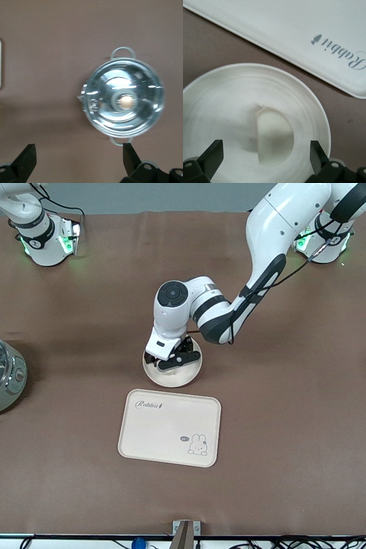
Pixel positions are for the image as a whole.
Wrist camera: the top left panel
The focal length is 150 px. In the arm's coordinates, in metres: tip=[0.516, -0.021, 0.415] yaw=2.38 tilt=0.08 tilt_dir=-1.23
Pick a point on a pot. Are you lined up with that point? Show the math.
Pot: pixel (125, 101)
Going straight down, the gripper lands at: (92, 101)
Offset right in the image ~ 0.094 m
Offset up in the image ~ 0.015 m
Image right, in the arm's axes = (cos(yaw), sin(yaw)) = (cos(2.38), sin(2.38)) = (-0.724, 0.690)
Image up, in the arm's axes = (-sin(yaw), cos(yaw)) = (-0.690, -0.724)
Move = offset right * image right + offset up * image up = 0.094 * (-0.724, 0.690) + 0.015 * (-0.690, -0.724) = (-0.078, 0.054) m
New position = tip + move = (0.516, -0.021) + (-0.078, 0.054) = (0.438, 0.033) m
Distance to move = sqrt((-0.078)**2 + 0.054**2) = 0.095 m
Lined up (within 0.02 m)? 0.095 >= 0.02, so no
